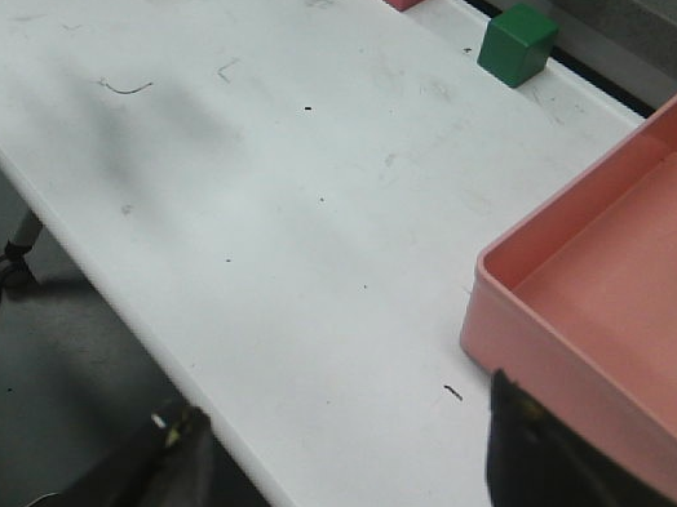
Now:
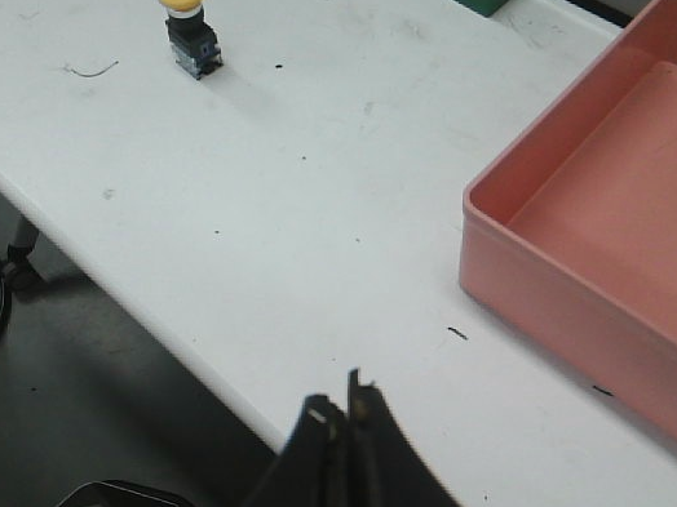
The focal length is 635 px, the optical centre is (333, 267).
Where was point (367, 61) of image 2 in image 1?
[393, 114]
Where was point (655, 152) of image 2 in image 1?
[662, 240]
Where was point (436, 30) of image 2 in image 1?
[462, 94]
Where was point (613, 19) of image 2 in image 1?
[633, 107]
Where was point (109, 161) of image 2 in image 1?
[131, 178]
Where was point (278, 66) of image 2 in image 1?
[307, 108]
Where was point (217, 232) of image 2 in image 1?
[228, 261]
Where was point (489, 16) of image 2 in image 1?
[514, 87]
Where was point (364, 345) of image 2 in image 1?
[362, 392]
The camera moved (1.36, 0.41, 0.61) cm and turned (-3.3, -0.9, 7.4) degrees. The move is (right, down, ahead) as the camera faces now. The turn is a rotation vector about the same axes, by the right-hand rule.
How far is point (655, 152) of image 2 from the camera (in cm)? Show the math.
Same point in image 1: (662, 240)
Lens distortion: small
With the camera's turn undone = (662, 240) rotated by (3.3, 0.9, -7.4) degrees = (668, 159)
Disparity in x = 668 - 655 = 13 px
Pixels from centre = 668 - 333 = 335 px
Depth = (focal length × move right - pixels from centre × move ahead) / disparity = (635 × 1.36 - 335 × 0.61) / 13 = (863.6 - 204.35) / 13 = 659.25 / 13 = 50.7 cm
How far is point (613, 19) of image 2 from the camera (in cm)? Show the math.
Same point in image 1: (633, 107)
Lens distortion: small
With the camera's turn undone = (633, 107) rotated by (3.3, 0.9, -7.4) degrees = (625, 27)
Disparity in x = 625 - 613 = 12 px
Pixels from centre = 625 - 333 = 292 px
Depth = (focal length × move right - pixels from centre × move ahead) / disparity = (635 × 1.36 - 292 × 0.61) / 12 = (863.6 - 178.12) / 12 = 685.48 / 12 = 57.1 cm
